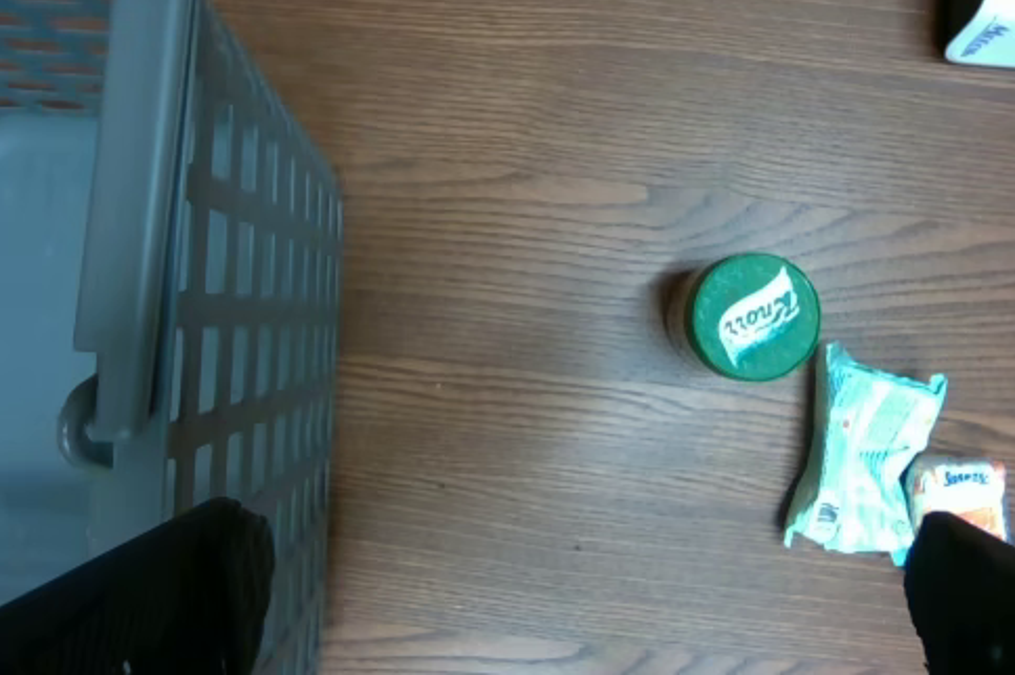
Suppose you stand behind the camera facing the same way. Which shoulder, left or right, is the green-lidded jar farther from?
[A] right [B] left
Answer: [B]
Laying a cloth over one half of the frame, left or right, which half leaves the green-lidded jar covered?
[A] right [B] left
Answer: [A]
